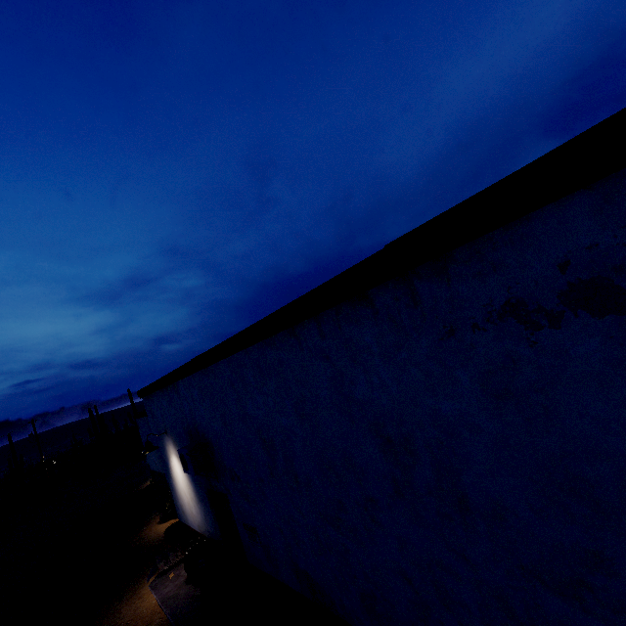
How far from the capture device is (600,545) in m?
2.05

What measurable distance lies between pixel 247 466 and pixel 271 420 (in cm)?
152

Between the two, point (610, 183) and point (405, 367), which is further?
point (405, 367)

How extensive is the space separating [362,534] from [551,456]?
2507 millimetres

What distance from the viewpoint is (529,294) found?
2064 mm

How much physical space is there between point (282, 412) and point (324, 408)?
93 cm

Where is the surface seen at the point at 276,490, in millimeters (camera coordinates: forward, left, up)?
(5020, 588, -2847)

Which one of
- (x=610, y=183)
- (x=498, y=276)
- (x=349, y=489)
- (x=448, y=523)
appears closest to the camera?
(x=610, y=183)

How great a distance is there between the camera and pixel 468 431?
8.36 ft

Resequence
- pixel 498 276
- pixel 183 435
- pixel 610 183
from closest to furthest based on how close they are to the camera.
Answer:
pixel 610 183 < pixel 498 276 < pixel 183 435

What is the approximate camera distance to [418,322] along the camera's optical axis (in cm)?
268

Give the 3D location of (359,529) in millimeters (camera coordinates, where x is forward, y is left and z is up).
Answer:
(3744, -556, -2592)

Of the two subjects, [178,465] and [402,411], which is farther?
[178,465]

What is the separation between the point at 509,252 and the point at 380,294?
42.4 inches

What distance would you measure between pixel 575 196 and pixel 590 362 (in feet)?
3.27

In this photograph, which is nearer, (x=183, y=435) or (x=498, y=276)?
(x=498, y=276)

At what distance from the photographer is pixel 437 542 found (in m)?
2.97

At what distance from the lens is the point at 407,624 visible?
347 cm

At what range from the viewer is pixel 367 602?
12.8 feet

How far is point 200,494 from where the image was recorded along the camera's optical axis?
25.8 ft

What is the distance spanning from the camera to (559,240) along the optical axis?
1900mm

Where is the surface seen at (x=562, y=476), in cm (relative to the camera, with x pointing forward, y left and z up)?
(213, -170, -111)

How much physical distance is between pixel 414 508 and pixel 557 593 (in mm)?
1129
